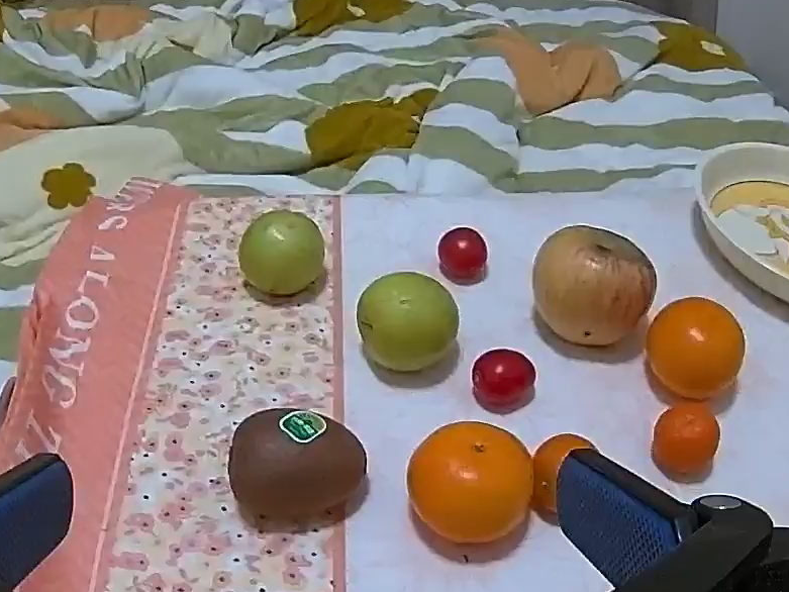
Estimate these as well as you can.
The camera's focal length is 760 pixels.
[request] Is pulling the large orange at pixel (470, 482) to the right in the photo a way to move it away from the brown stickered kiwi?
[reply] Yes
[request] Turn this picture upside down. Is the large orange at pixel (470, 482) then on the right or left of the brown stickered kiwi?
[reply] Left
